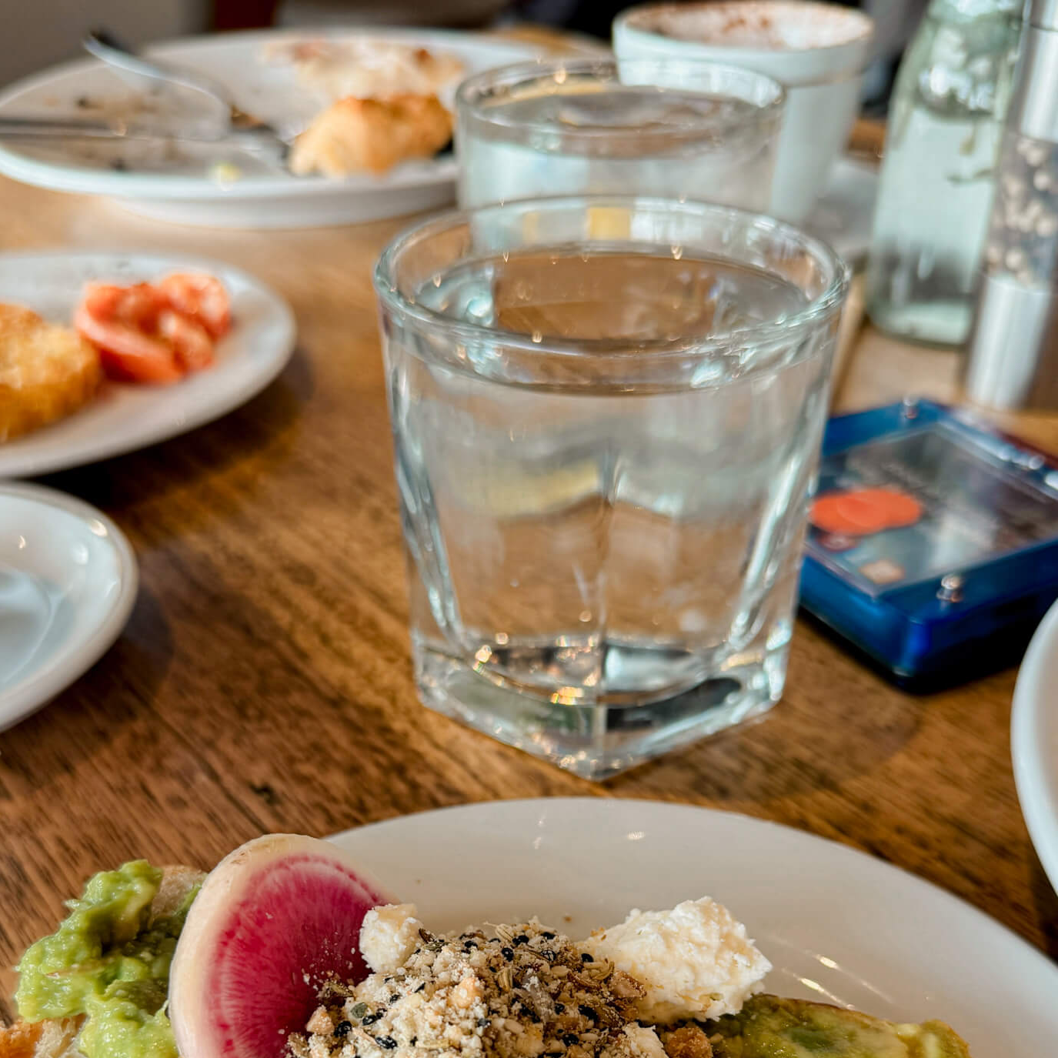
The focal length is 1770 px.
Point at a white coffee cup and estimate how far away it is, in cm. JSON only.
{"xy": [781, 56], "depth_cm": 49.4}
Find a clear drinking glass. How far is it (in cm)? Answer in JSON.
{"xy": [603, 462], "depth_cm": 32.6}
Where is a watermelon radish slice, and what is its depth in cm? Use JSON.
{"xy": [262, 965], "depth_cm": 26.8}
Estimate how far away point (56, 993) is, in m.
0.280
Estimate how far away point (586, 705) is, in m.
0.354
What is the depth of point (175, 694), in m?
0.389
